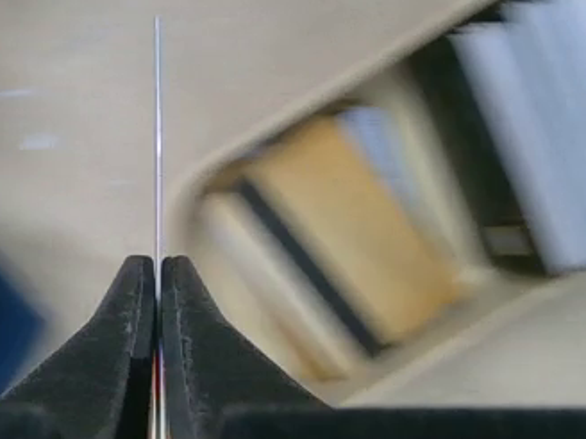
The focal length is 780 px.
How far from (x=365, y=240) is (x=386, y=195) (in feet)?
0.07

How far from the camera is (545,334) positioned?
0.33 m

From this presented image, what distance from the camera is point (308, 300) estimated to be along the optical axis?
32.1 centimetres

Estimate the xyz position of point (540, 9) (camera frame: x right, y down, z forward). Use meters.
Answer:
(0.095, -0.082, 0.319)

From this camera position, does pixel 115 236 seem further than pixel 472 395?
No

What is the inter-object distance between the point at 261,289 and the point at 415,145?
0.276 ft

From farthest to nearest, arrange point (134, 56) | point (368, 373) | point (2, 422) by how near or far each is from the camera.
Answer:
1. point (368, 373)
2. point (134, 56)
3. point (2, 422)

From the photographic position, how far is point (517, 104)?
322mm

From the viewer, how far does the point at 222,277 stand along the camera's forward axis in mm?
316

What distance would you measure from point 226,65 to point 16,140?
0.09 m

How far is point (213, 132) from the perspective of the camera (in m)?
0.31

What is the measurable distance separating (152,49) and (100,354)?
230mm

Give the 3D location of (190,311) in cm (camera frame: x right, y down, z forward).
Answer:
(-1.5, 1.3, 11.0)

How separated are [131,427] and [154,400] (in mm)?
16

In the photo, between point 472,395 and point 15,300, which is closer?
point 15,300

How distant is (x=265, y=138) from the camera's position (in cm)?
31.2

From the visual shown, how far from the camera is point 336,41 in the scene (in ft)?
1.02

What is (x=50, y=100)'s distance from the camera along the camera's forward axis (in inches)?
11.86

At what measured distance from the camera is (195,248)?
0.31 metres

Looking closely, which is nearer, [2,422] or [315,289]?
[2,422]

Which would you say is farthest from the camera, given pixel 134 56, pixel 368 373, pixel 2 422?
pixel 368 373

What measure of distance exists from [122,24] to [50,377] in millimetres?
240

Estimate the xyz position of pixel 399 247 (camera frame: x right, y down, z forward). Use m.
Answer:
(0.041, 0.011, 0.322)
